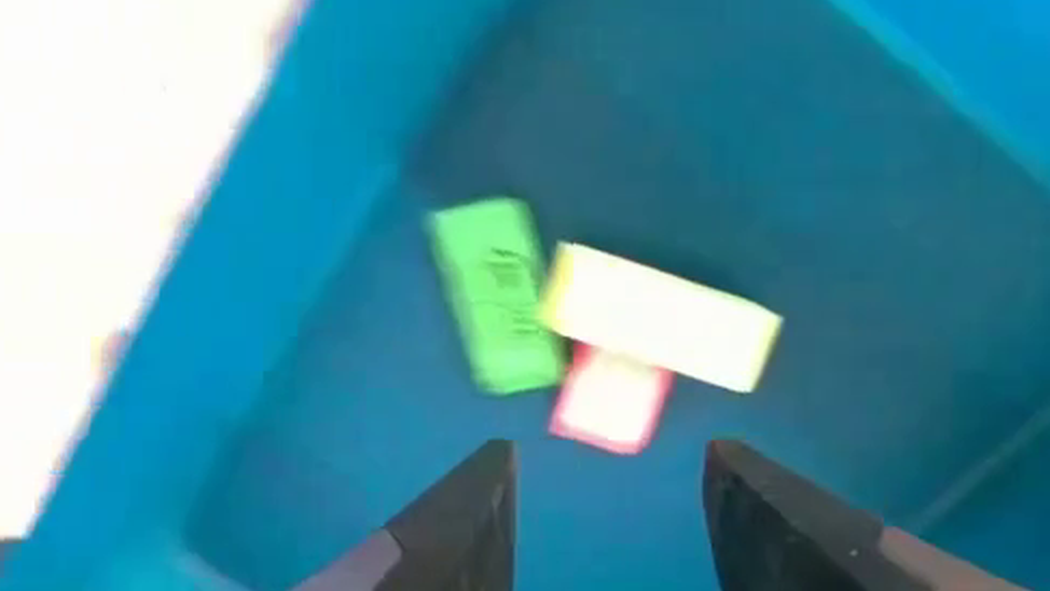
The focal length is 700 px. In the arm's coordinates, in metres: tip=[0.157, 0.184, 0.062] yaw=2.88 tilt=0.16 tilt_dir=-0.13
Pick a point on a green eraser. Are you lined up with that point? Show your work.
Green eraser: pixel (488, 257)
Spot straight below the gripper: (638, 333)
Gap right in the image ≈ -0.036 m
Gap up in the image ≈ 0.016 m
Image right, in the arm's axes = (cos(yaw), sin(yaw)) = (cos(2.88), sin(2.88)) = (-0.966, 0.259)
Image up, in the arm's axes = (-sin(yaw), cos(yaw)) = (-0.259, -0.966)
Move = gap right · image right + gap up · image up = -0.036 · (-0.966, 0.259) + 0.016 · (-0.259, -0.966) = (0.031, -0.025) m
New position = tip + move = (0.157, 0.184) + (0.031, -0.025) = (0.188, 0.159) m
Distance to move = √(0.031² + (-0.025)²) = 0.040 m
Lined up (within 0.02 m)? 0.040 ≥ 0.02, so no
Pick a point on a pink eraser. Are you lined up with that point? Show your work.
Pink eraser: pixel (613, 395)
Spot straight below the gripper: (638, 333)
Gap right in the image ≈ -0.006 m
Gap up in the image ≈ -0.019 m
Image right, in the arm's axes = (cos(yaw), sin(yaw)) = (cos(2.88), sin(2.88)) = (-0.966, 0.259)
Image up, in the arm's axes = (-sin(yaw), cos(yaw)) = (-0.259, -0.966)
Move = gap right · image right + gap up · image up = -0.006 · (-0.966, 0.259) + (-0.019) · (-0.259, -0.966) = (0.011, 0.017) m
New position = tip + move = (0.157, 0.184) + (0.011, 0.017) = (0.168, 0.201) m
Distance to move = √(0.011² + 0.017²) = 0.02025 m
Lined up (within 0.02 m)? 0.02025 ≥ 0.02, so no
